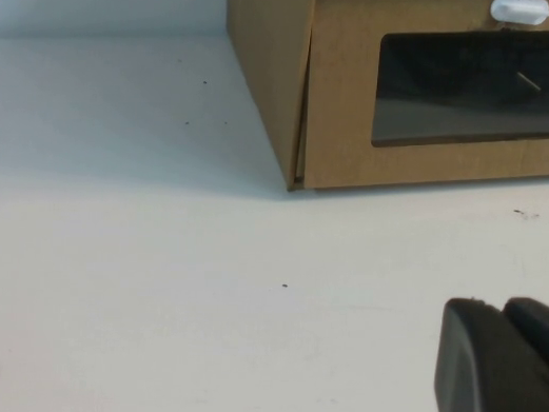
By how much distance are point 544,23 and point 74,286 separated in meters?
0.327

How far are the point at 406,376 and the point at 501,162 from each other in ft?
0.693

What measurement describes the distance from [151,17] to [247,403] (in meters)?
0.520

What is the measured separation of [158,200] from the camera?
440 mm

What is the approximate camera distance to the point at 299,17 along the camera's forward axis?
1.319 ft

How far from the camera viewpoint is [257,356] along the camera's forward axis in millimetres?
324

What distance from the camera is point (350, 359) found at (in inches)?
12.82

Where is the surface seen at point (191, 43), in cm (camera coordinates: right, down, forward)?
(-9.1, -17.8, 70.1)

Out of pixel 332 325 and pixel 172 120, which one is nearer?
pixel 332 325

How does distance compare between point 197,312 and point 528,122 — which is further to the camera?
point 528,122

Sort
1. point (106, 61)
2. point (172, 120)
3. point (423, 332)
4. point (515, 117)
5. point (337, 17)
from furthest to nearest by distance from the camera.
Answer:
point (106, 61), point (172, 120), point (515, 117), point (337, 17), point (423, 332)

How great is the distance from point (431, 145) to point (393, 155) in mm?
27

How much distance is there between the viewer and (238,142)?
51.5 centimetres

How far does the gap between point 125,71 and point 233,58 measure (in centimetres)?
11.3

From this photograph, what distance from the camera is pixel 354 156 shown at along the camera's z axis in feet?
1.448

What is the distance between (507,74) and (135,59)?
373 millimetres

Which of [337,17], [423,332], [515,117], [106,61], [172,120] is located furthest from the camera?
[106,61]

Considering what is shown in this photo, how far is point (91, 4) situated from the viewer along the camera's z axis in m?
0.689

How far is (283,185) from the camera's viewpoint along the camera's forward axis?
46.2 centimetres

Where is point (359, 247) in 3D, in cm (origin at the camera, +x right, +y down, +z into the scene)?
(5.3, 2.6, 40.4)

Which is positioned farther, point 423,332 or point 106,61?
point 106,61

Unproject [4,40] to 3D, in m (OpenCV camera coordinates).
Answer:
(-0.291, -0.179, 0.689)

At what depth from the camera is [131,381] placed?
1.008ft
